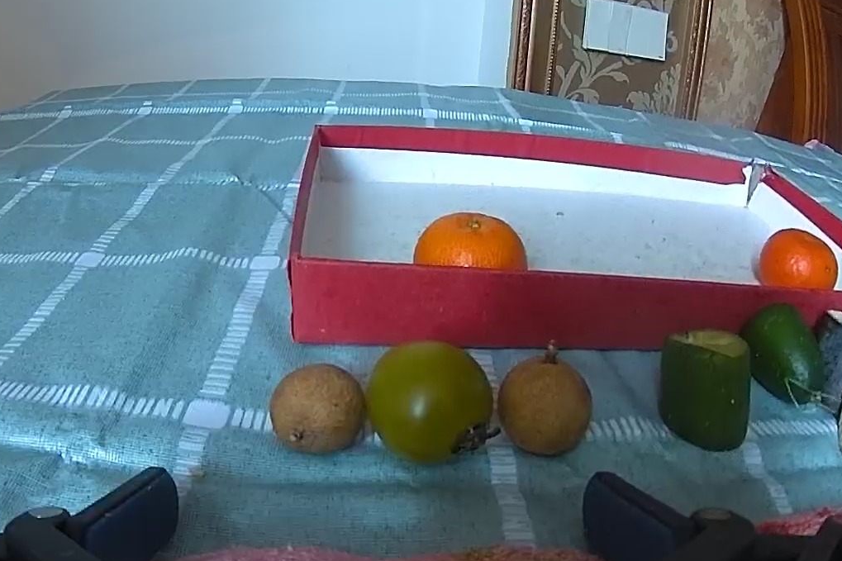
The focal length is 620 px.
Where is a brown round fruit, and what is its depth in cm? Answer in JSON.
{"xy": [317, 406], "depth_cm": 16.5}
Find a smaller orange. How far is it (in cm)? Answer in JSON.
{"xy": [464, 238], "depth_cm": 22.4}
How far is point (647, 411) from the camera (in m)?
0.197
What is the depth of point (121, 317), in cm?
23.1
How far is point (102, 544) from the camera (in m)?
0.103
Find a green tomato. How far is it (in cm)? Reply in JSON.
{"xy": [428, 395], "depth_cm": 15.9}
